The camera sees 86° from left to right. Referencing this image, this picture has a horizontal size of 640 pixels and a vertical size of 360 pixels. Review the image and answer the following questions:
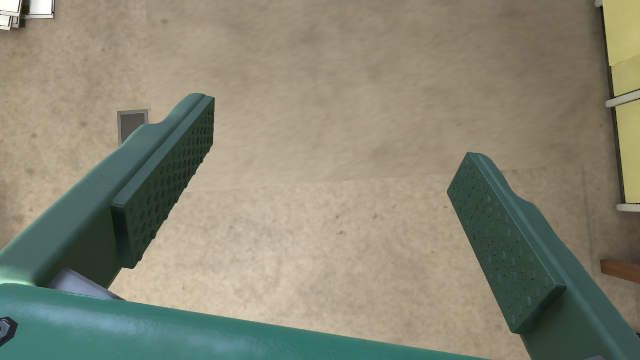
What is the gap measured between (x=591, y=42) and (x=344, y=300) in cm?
119.0

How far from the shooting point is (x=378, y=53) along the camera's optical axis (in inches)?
45.52

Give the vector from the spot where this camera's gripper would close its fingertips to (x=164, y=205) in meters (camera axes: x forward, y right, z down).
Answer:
(-0.045, -0.054, 0.021)

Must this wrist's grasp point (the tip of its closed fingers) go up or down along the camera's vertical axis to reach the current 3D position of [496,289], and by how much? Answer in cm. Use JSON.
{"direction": "down", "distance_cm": 4.8}

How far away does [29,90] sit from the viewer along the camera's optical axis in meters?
1.17

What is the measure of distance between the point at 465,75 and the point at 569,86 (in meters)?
0.35

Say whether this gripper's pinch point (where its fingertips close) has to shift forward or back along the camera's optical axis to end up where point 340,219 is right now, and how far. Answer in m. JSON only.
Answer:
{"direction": "forward", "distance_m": 0.989}

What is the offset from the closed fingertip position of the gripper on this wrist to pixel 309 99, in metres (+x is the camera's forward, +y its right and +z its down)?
(1.007, -0.043, -0.257)

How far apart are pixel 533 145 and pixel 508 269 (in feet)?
4.03

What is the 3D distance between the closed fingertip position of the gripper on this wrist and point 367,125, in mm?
1026

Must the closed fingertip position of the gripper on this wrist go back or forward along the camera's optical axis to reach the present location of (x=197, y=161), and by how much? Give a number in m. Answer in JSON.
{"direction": "back", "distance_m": 0.019}

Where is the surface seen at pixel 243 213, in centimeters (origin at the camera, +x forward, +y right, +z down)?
(114.0, -25.4, 11.1)

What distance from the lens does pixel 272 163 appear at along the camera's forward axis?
114.5 centimetres

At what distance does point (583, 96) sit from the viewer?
3.745 ft

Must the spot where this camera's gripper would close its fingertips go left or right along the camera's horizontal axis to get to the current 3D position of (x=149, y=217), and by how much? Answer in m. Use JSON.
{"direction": "left", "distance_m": 0.054}

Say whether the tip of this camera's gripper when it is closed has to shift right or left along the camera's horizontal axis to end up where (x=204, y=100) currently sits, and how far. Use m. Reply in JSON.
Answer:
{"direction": "left", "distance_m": 0.052}

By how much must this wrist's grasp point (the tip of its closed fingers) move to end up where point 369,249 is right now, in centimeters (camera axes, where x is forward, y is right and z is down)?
(98.4, 15.5, 24.2)

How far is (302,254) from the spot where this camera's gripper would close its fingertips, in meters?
1.02

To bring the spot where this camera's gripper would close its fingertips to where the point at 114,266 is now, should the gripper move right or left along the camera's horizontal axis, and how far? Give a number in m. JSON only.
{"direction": "left", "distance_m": 0.059}

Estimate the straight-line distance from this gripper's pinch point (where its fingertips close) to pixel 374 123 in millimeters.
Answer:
1031
